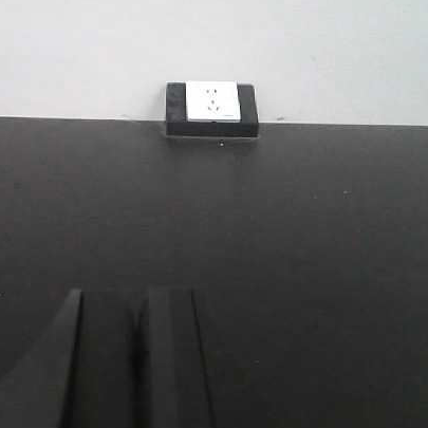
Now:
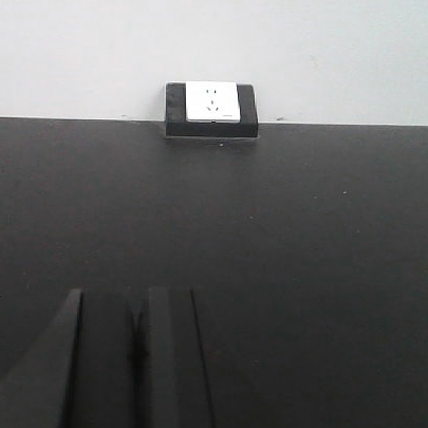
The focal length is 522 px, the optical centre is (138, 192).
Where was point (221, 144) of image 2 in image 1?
[221, 144]
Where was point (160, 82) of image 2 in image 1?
[160, 82]
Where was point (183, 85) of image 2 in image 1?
[183, 84]
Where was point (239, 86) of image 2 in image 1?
[239, 85]
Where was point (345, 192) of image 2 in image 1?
[345, 192]
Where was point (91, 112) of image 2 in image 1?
[91, 112]
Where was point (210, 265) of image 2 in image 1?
[210, 265]
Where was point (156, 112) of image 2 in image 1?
[157, 112]
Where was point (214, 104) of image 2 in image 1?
[214, 103]
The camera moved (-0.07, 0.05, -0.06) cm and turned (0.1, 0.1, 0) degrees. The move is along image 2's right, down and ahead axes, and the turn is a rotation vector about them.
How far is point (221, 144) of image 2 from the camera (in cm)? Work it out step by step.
Same point in image 1: (221, 144)
Lens distortion: small
With the camera's turn undone = (221, 144) rotated by (-0.1, -0.1, 0) degrees = (220, 145)
Parallax in x = 220 - 221 = -1 px, too small to triangulate
Depth by eye: about 78.9 cm
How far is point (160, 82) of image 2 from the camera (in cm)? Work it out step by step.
Same point in image 1: (160, 82)
Lens distortion: small
With the camera's turn undone = (160, 82) rotated by (-0.1, -0.1, 0) degrees = (159, 83)
Parallax in x = 159 - 160 = -1 px, too small to triangulate
Depth by eye: about 86.9 cm
